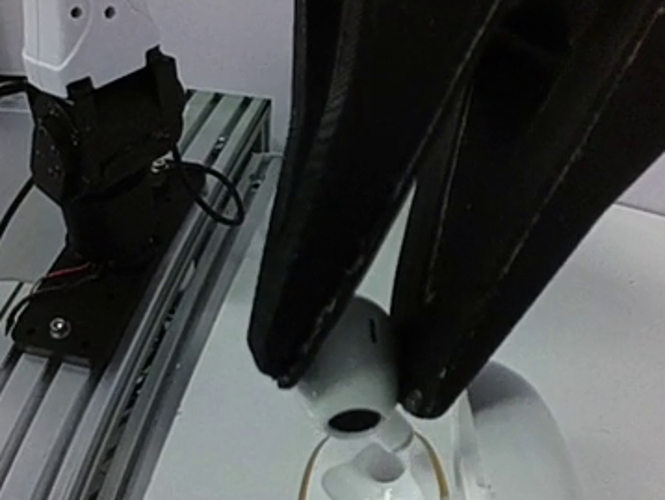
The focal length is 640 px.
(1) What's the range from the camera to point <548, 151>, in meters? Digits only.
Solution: 0.064
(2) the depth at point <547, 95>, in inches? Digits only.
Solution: 2.6
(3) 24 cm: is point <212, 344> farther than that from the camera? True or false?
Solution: true
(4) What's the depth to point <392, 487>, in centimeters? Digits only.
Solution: 8.6
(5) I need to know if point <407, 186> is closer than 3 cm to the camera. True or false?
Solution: false
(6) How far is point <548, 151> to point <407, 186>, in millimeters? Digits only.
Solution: 16
